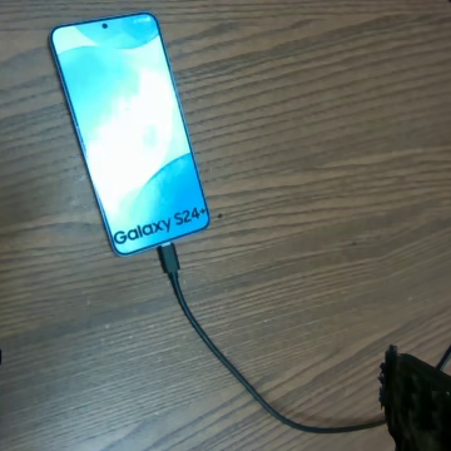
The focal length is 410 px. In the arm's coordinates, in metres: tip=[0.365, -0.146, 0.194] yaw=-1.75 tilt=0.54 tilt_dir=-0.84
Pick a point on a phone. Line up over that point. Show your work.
Phone: at (112, 62)
Where the gripper would land: (91, 262)
Error right in the picture: about 0.012 m
Error up in the picture: about 0.137 m
Picture right, in the arm's axes = (cos(yaw), sin(yaw)) = (cos(-1.75), sin(-1.75)) = (-0.178, -0.984)
Picture up, in the arm's axes = (-sin(yaw), cos(yaw)) = (0.984, -0.178)
Move = error right * picture right + error up * picture up = 0.012 * (-0.178, -0.984) + 0.137 * (0.984, -0.178) = (0.133, -0.036) m
Goal = tip + move = (0.365, -0.146) + (0.133, -0.036) = (0.498, -0.182) m
Distance to move = sqrt(0.133^2 + (-0.036)^2) = 0.138 m
Lined up before moving (within 0.02 m)? 0.138 >= 0.02, so no
